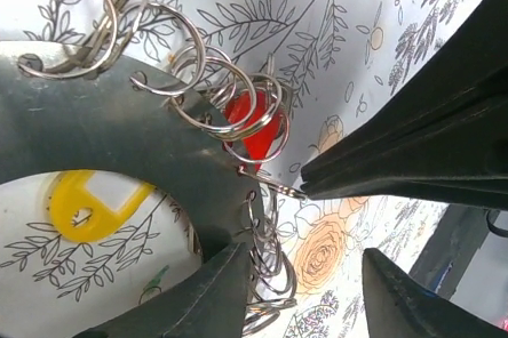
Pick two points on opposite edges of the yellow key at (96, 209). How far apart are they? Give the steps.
True span ≈ 2.1 cm
Edges: (51, 198), (129, 217)
Apparent span = √((129 − 51)² + (217 − 198)²) = 80 px
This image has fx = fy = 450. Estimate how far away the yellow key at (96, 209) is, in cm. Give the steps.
Depth = focal length × true span ÷ apparent span = 450 × 2.1 ÷ 80 = 11.8 cm
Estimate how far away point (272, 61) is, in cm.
14.4
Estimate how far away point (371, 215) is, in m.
0.233
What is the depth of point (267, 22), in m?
0.137
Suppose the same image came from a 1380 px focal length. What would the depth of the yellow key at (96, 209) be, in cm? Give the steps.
Depth = focal length × true span ÷ apparent span = 1380 × 2.1 ÷ 80 = 36.2 cm
